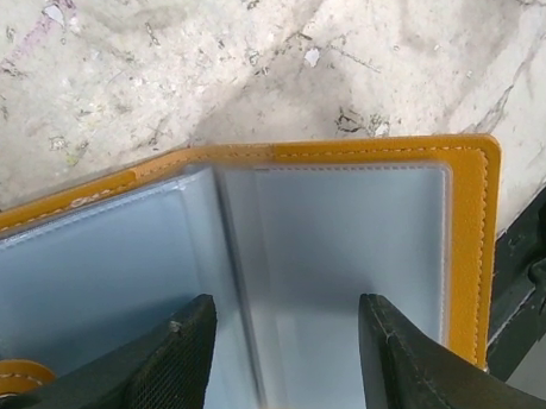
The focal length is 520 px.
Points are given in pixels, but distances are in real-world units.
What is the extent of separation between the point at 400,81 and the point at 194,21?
9.0cm

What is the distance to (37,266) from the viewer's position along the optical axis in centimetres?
12.0

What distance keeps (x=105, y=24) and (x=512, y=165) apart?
0.225 m

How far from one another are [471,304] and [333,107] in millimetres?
81

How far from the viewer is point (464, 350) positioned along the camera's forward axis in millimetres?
146

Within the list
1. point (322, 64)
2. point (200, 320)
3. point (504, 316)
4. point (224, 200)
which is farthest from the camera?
point (504, 316)

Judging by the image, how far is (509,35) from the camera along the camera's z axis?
0.782 ft

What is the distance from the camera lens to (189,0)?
0.457 feet

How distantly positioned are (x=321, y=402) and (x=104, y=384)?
10.3 cm

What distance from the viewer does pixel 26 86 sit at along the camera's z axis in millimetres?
121

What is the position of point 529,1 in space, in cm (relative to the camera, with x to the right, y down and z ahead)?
(12.2, -9.6, 24.1)

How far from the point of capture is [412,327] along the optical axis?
0.110 m

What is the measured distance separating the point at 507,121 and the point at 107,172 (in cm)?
20.5

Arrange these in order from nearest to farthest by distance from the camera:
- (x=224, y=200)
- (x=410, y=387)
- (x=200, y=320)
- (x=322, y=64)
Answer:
1. (x=410, y=387)
2. (x=200, y=320)
3. (x=224, y=200)
4. (x=322, y=64)

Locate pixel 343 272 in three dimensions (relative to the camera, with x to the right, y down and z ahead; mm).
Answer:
(20, 19, 145)

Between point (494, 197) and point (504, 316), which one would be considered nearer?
point (494, 197)

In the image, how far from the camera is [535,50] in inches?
10.10

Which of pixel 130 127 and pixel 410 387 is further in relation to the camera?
pixel 130 127

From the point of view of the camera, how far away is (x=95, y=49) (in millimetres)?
128

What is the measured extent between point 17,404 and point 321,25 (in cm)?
13.8

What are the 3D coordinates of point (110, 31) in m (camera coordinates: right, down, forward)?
(-0.039, -0.041, 0.129)

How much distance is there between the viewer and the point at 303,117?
0.173 meters

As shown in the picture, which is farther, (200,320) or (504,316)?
(504,316)
